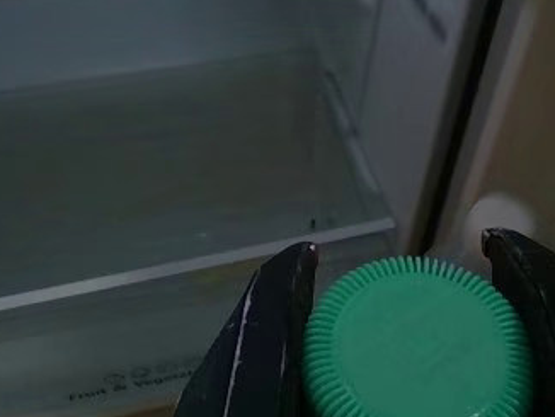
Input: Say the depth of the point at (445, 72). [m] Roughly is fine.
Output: 0.42 m.
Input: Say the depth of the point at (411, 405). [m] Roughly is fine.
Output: 0.08 m.
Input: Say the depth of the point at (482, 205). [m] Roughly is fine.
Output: 0.30 m.
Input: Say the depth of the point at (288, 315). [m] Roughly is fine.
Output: 0.09 m.
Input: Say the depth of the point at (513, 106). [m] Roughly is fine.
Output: 0.31 m.
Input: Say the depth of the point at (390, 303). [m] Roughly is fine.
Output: 0.09 m.
